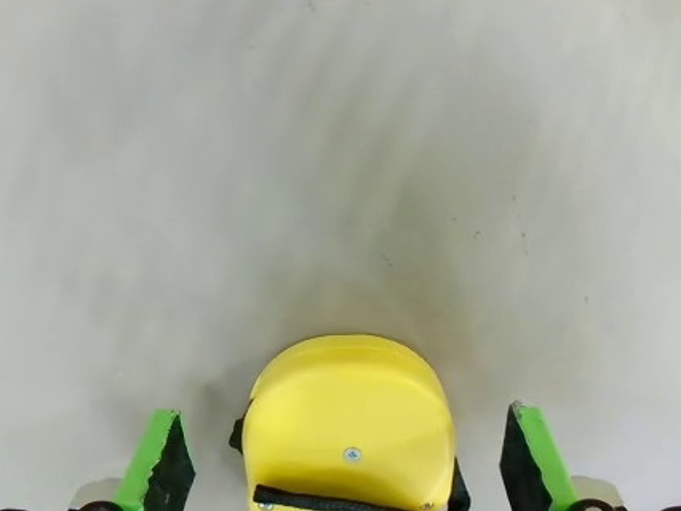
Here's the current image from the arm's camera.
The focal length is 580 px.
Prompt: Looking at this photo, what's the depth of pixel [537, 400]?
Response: 16.8 cm

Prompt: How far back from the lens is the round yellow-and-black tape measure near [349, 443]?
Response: 14.6 cm

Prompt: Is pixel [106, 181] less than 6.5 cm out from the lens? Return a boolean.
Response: false

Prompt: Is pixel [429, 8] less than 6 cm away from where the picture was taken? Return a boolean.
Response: false

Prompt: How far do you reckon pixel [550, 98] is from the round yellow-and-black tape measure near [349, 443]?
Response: 10.4 cm

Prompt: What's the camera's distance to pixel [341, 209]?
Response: 15.0 cm

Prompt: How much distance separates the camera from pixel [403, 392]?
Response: 14.3 cm

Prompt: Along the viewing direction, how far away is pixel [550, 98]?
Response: 14.0 cm

